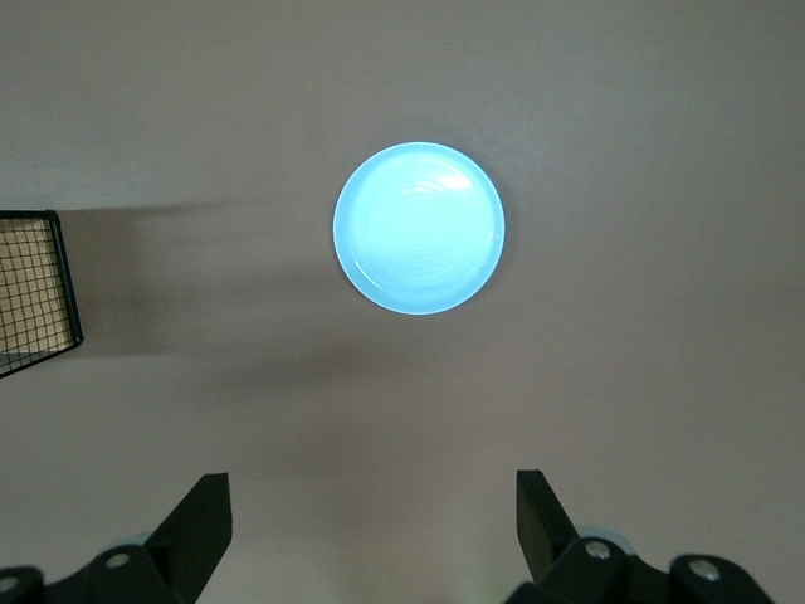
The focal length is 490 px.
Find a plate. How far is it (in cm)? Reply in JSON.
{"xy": [418, 220], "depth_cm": 53.7}
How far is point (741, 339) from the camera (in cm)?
55.6
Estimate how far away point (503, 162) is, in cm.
52.7
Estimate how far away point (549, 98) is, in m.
0.512
